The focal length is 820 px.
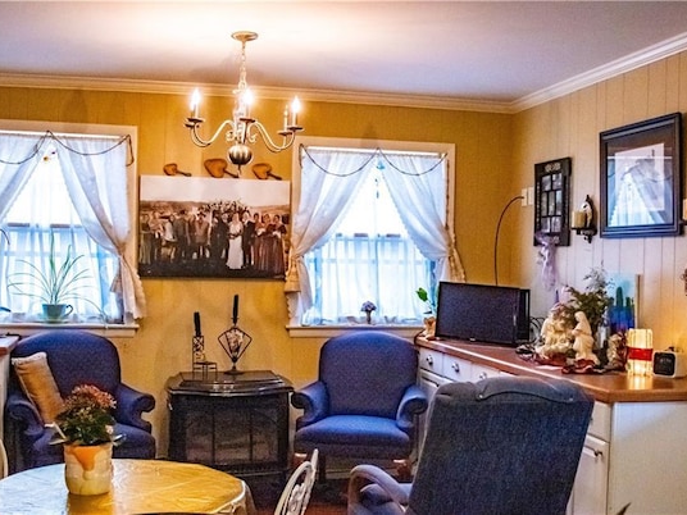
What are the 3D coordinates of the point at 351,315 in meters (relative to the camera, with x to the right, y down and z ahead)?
(0.06, 0.39, 5.49)

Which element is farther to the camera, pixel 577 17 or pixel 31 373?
pixel 31 373

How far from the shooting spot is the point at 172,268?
17.0 ft

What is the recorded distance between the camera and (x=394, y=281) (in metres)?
5.56

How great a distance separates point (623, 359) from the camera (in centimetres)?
404

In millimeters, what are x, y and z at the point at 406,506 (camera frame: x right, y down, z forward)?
(230, 902, 2962)

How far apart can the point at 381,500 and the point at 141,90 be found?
10.3ft

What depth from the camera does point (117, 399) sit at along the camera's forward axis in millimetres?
4745

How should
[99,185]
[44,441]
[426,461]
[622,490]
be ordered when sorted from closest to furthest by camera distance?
[426,461], [622,490], [44,441], [99,185]

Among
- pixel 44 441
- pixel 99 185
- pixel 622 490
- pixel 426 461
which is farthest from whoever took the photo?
pixel 99 185

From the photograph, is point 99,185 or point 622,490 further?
point 99,185

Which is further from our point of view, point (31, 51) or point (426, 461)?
point (31, 51)

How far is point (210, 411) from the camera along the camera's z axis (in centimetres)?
474

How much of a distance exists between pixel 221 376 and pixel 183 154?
1.42 metres

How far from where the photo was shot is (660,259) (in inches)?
157

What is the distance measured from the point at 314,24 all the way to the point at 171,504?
7.11 ft

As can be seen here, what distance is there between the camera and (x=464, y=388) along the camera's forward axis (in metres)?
2.81

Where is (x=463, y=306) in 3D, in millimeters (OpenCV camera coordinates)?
(746, 307, 5094)

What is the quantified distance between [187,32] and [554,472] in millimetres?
2576

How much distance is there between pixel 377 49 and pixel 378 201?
1546mm

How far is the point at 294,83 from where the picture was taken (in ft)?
16.8

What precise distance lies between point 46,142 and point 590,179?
3278 mm

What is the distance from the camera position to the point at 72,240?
201 inches
